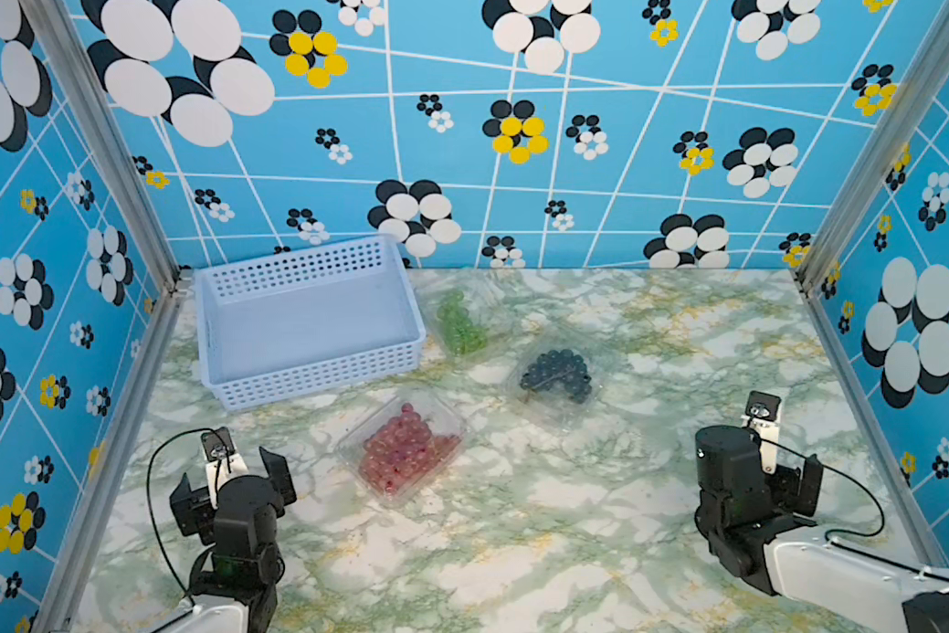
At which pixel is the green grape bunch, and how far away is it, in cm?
(458, 328), 112.4 cm
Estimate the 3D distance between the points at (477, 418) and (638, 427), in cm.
24.7
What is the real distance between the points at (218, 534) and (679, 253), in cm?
93.7
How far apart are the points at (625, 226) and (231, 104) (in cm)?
68.8
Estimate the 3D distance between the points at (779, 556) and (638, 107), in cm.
67.5
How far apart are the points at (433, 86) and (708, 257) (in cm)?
59.8
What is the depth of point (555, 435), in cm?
100.9
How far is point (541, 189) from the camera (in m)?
1.132
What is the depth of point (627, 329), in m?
1.152
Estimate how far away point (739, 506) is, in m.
0.707
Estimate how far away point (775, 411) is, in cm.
78.3
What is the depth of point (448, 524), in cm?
93.2
